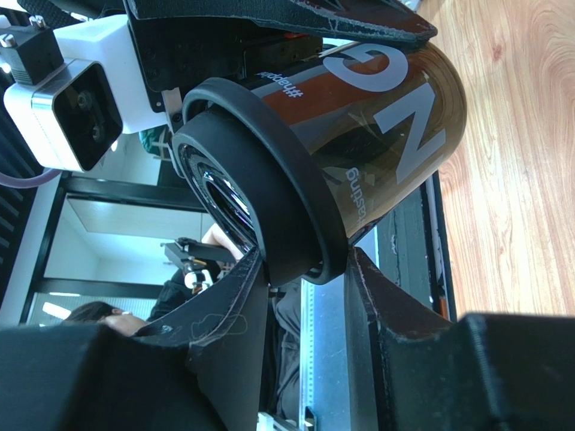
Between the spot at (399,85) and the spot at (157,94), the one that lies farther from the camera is the spot at (157,94).
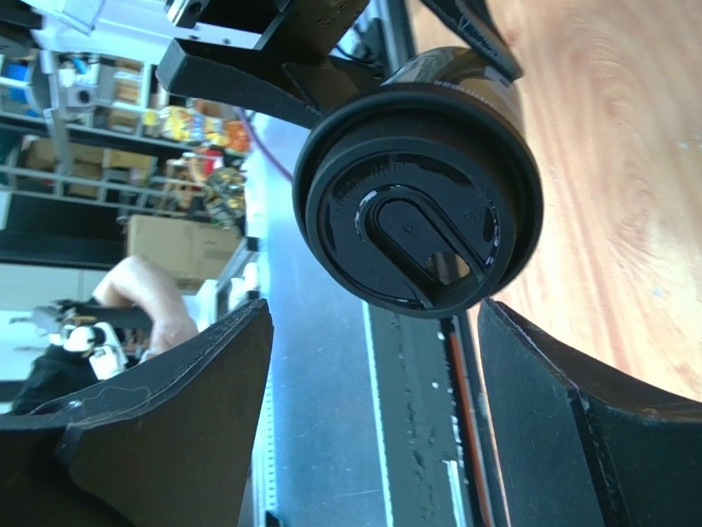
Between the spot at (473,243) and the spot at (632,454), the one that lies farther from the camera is the spot at (473,243).
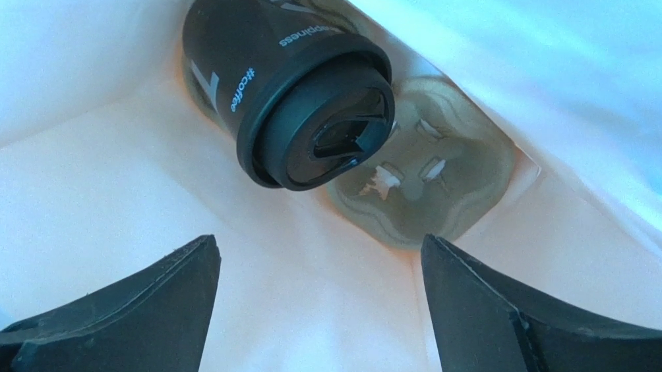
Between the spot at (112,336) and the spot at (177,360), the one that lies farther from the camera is the spot at (177,360).
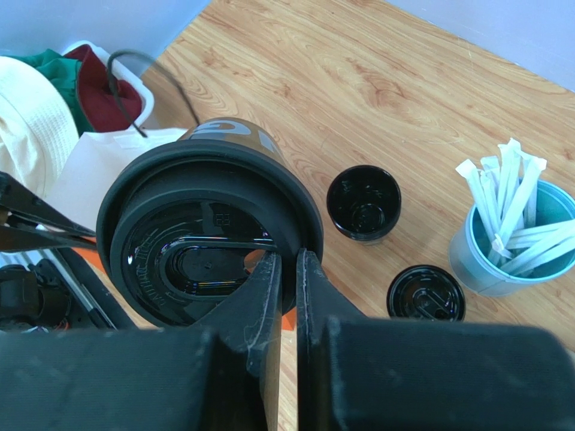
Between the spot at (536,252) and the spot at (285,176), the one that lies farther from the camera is the spot at (536,252).
